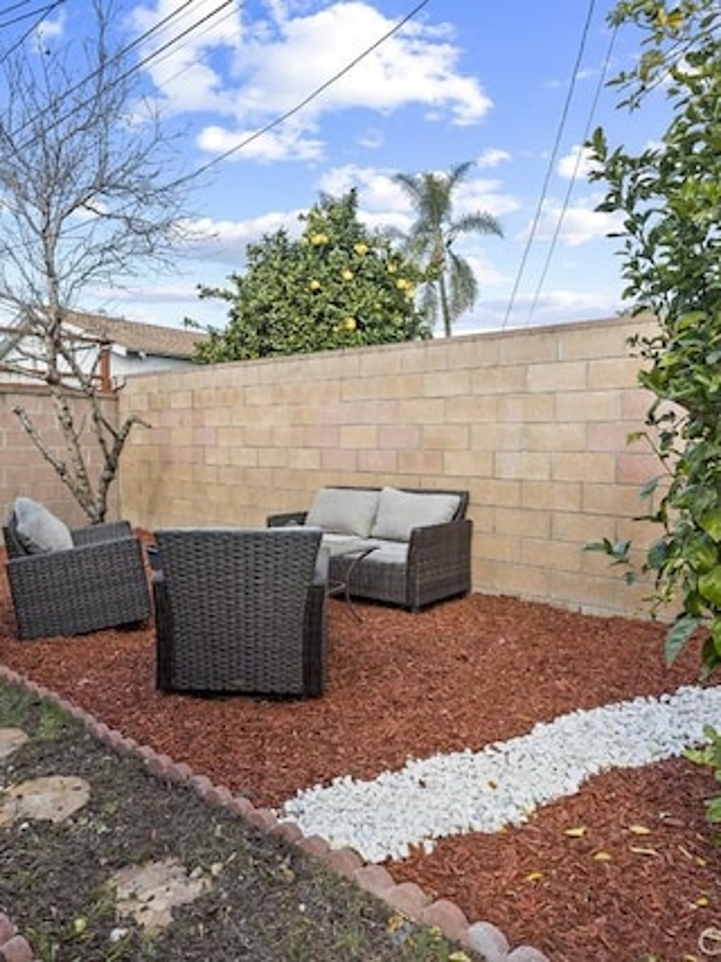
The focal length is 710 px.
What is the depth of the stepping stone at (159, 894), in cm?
181.8
